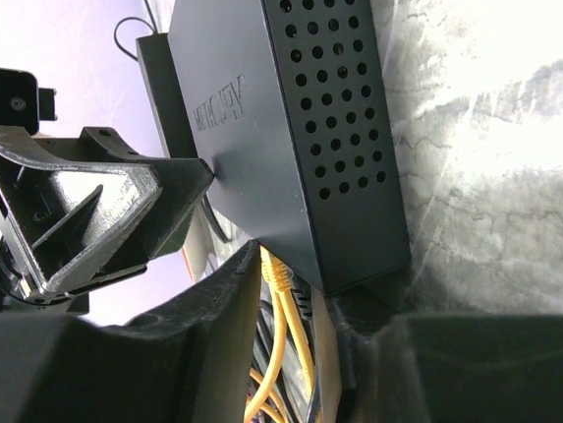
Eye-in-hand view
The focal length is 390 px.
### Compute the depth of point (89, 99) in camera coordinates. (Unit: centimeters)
61.5 cm.

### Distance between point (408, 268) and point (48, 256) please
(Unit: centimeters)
17.7 cm.

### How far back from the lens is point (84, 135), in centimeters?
25.6 cm.

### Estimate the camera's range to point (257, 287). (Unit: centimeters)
13.7 cm.

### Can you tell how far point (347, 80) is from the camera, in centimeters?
8.2 cm.

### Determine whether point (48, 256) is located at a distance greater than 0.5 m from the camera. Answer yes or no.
No.

